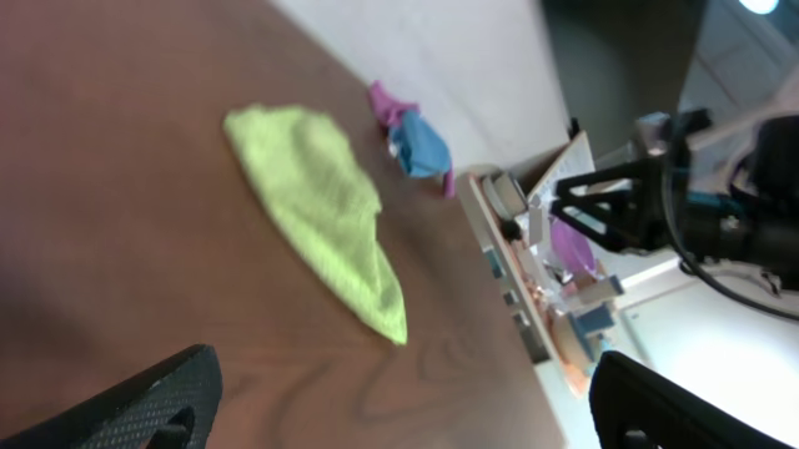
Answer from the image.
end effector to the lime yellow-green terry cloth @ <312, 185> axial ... 32.8 centimeters.
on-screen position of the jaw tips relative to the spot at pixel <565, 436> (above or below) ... Above.
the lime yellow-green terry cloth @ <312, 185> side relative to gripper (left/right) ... Left.
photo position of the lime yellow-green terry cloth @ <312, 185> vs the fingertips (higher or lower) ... Higher.
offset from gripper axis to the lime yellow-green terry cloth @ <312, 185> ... 9.4 centimeters left, 7.7 centimeters down.
